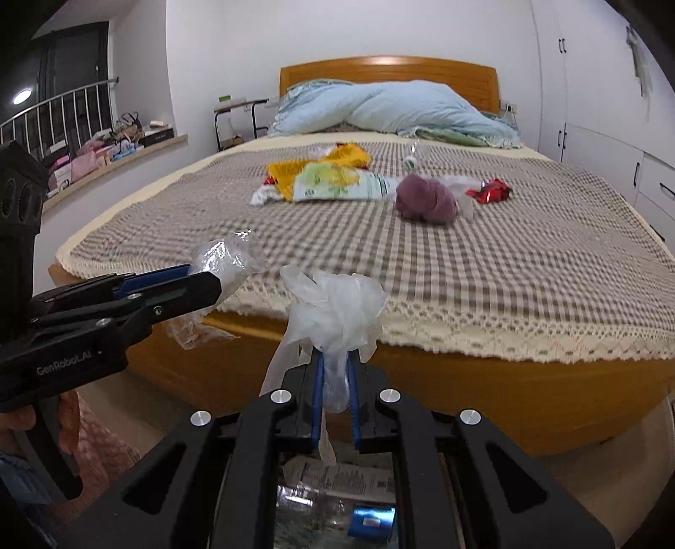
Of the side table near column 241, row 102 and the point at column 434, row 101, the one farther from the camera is the side table near column 241, row 102.
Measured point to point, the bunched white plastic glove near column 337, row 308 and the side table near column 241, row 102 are 90 inches apart.
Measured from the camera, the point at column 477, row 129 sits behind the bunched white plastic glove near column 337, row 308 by 30 inches.
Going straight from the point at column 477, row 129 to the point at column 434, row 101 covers 9 inches.
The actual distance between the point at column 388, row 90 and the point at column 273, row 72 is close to 48 inches.
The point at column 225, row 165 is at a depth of 30 inches.
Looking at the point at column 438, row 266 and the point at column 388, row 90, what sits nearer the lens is the point at column 438, row 266.
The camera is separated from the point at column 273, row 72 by 64 inches.
